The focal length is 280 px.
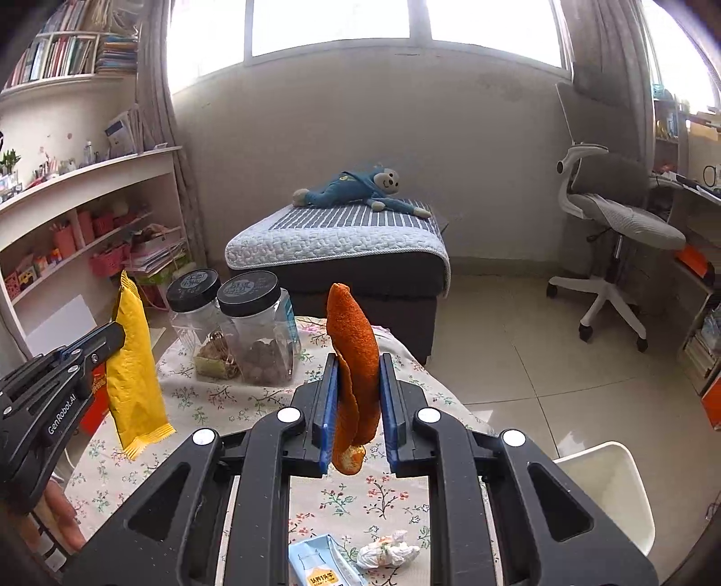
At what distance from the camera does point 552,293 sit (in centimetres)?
104.8

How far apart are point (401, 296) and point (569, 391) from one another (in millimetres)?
592

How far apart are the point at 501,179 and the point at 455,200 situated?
0.244 metres

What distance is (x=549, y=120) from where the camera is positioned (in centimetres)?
84.9

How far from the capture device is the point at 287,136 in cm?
103.4

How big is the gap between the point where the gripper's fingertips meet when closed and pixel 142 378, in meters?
0.159

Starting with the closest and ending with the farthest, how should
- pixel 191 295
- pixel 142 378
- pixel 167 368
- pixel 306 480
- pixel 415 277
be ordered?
pixel 142 378, pixel 306 480, pixel 191 295, pixel 167 368, pixel 415 277

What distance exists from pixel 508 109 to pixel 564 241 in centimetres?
68.7

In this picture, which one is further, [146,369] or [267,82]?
[267,82]

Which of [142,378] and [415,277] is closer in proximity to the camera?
[142,378]

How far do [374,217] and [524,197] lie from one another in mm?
818

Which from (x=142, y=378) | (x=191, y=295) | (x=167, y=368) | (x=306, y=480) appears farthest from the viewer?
(x=167, y=368)

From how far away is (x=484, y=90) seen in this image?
847mm

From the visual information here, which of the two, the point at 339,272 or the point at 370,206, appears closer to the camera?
the point at 339,272

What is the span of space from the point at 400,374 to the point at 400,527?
249 millimetres

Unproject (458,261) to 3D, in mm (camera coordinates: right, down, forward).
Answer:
(457, -155, 1250)

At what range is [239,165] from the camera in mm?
1104

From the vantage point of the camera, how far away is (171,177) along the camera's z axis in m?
1.012

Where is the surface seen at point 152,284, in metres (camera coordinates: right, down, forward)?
(-0.941, -0.047, 0.998)

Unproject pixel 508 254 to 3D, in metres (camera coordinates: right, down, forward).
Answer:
(0.712, -0.196, 1.206)

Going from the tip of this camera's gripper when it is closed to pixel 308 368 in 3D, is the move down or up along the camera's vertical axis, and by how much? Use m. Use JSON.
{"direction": "down", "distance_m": 0.082}

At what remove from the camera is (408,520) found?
22.1cm

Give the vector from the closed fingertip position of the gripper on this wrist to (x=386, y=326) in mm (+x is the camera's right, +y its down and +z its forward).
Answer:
(65, 43, 572)

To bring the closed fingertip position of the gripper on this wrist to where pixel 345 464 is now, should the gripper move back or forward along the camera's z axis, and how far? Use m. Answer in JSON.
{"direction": "back", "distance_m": 0.025}

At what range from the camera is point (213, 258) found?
1.363 meters

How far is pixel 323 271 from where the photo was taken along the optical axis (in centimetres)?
63.4

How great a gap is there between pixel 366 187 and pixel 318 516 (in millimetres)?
865
